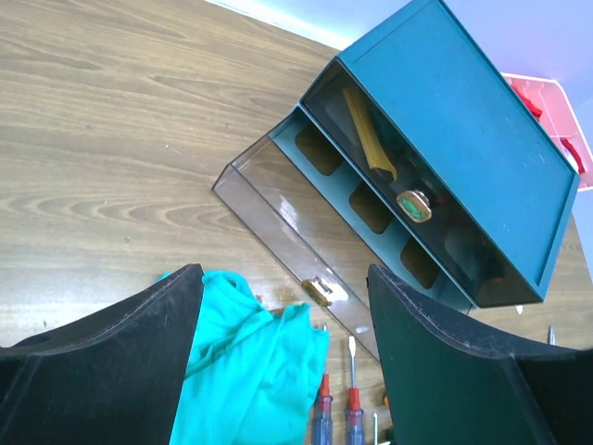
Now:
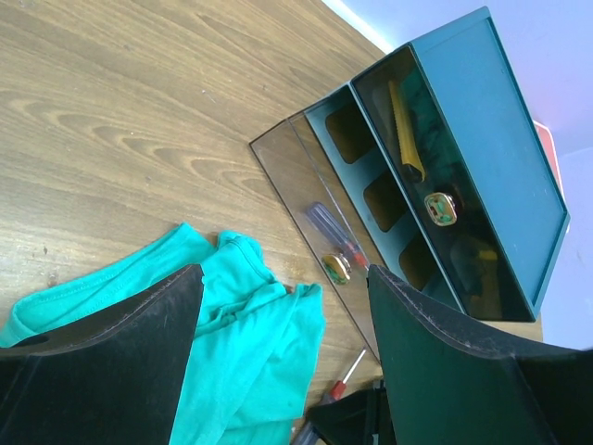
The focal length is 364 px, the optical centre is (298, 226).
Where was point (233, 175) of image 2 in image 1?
[208, 216]
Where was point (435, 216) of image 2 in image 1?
[411, 214]
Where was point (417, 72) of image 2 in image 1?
[353, 82]
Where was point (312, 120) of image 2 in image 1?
[281, 142]
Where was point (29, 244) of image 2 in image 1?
[30, 321]
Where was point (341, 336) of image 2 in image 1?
[348, 347]
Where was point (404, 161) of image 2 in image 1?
[371, 166]
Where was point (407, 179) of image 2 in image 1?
[380, 181]
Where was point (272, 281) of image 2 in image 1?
[259, 309]
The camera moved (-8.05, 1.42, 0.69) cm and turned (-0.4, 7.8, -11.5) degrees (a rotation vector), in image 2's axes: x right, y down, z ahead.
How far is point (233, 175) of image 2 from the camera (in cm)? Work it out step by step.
Same point in image 1: (208, 216)
Lens distortion: small
With the camera's turn undone = (208, 216) rotated by (0.4, -7.8, 11.5) degrees = (158, 189)
Shift in x = 158 − 233 = -75 px
Pixels from centre = 158 − 298 = -140 px
Depth = (focal length × move right − pixels from centre × move ahead) ÷ shift = (364 × (-8.05) − (-140) × 0.69) ÷ (-75) = (-2930.2 − (-96.6)) ÷ (-75) = -2833.6 ÷ (-75) = 37.8 cm
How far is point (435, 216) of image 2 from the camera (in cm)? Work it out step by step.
Same point in image 1: (411, 214)
Lens distortion: small
With the camera's turn undone = (411, 214) rotated by (0.4, -7.8, 11.5) degrees = (359, 229)
Shift in x = 359 − 435 = -76 px
Pixels from centre = 359 − 298 = 61 px
Depth = (focal length × move right − pixels from centre × move ahead) ÷ shift = (364 × (-8.05) − 61 × 0.69) ÷ (-76) = (-2930.2 − 42.09) ÷ (-76) = -2972.29 ÷ (-76) = 39.1 cm
